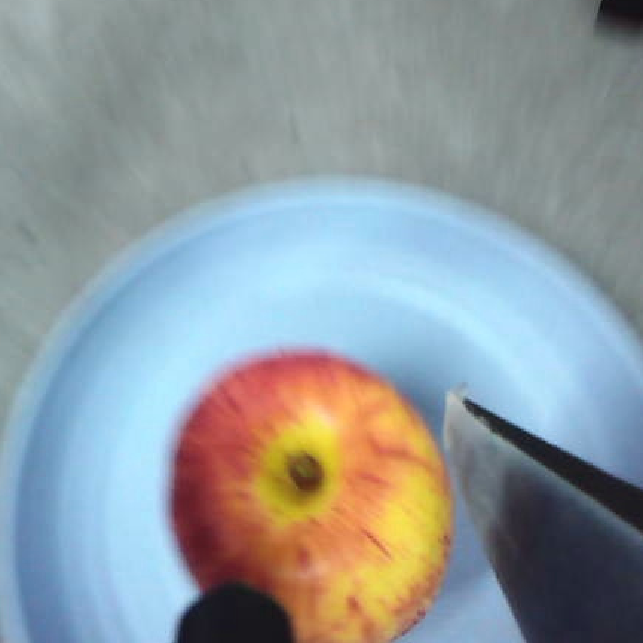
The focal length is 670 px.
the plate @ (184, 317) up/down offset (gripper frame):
0.03 metres down
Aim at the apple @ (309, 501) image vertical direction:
down
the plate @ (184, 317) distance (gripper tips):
0.13 metres
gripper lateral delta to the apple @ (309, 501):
0.02 metres to the right
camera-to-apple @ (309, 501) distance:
0.15 metres
